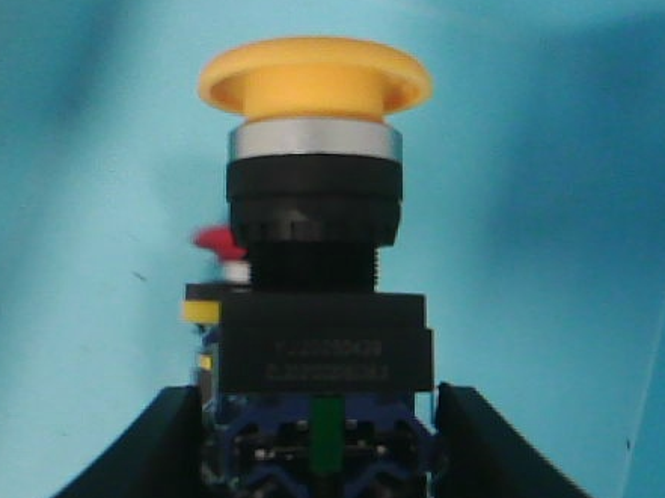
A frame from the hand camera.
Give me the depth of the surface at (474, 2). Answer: Approximately 10.6 inches.
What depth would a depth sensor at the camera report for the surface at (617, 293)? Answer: Approximately 10.3 inches.
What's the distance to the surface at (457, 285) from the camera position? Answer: Approximately 10.2 inches.
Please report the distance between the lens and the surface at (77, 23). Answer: Approximately 9.8 inches.
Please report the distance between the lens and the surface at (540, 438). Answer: Approximately 10.0 inches.
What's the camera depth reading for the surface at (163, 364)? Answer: Approximately 9.6 inches.
